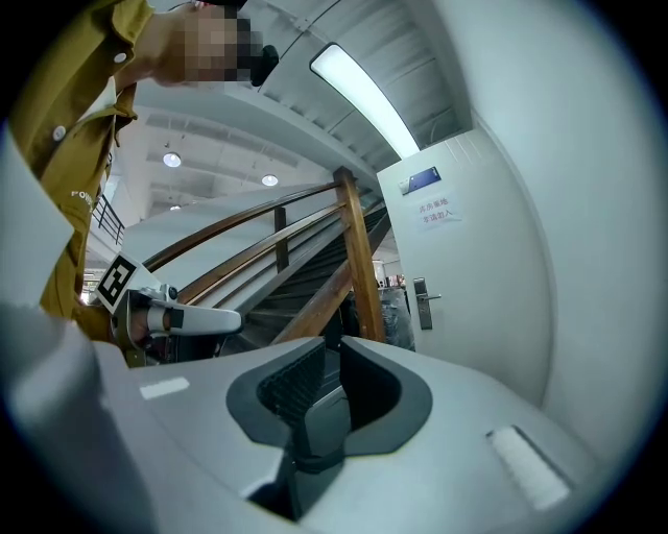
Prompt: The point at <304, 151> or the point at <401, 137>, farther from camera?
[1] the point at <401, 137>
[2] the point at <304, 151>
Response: 2

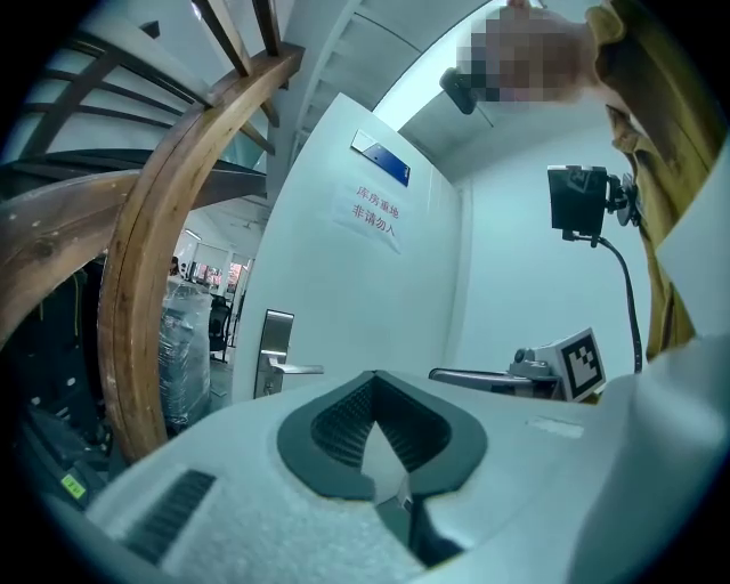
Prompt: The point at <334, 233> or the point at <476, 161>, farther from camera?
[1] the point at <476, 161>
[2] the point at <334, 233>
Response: 1

